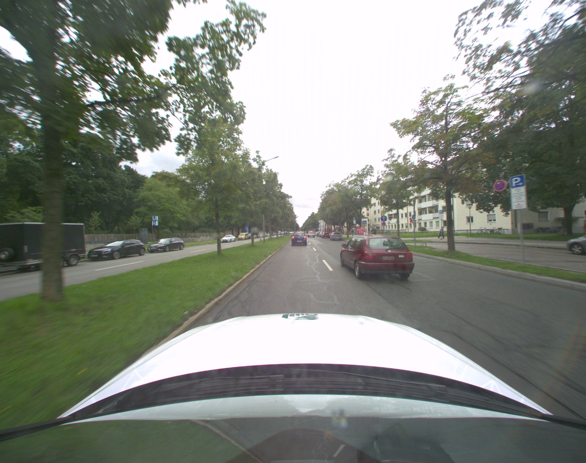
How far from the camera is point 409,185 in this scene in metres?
14.3

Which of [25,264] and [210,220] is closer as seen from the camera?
[25,264]

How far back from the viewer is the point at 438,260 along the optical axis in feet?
36.2

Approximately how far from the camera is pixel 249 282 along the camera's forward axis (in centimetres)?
666

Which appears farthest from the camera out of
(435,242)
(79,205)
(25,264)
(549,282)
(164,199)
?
(164,199)

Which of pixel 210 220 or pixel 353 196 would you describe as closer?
pixel 353 196

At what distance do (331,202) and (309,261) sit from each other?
3368cm

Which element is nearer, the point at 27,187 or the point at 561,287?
the point at 561,287

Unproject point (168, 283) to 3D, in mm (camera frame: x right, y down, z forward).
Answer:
(-3347, 1355, 5690)

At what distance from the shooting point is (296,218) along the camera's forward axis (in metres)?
60.6

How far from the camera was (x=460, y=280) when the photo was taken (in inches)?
261

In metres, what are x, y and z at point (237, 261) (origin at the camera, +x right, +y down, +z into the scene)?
(-2.72, 1.38, 9.95)

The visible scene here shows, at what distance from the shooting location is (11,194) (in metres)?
35.5

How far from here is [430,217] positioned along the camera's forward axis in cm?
4963

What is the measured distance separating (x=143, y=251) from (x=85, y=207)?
1495 inches

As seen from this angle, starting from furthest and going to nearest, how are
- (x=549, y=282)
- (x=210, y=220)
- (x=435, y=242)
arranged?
(x=210, y=220), (x=435, y=242), (x=549, y=282)

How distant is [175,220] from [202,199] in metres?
44.6

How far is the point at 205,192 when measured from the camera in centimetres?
1184

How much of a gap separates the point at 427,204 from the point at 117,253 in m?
55.6

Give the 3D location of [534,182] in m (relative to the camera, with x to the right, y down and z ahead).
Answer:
(19.41, -3.87, 17.93)

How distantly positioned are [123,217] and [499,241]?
6716 centimetres

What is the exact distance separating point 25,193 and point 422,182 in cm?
5640

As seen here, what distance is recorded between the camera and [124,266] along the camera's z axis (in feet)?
38.3
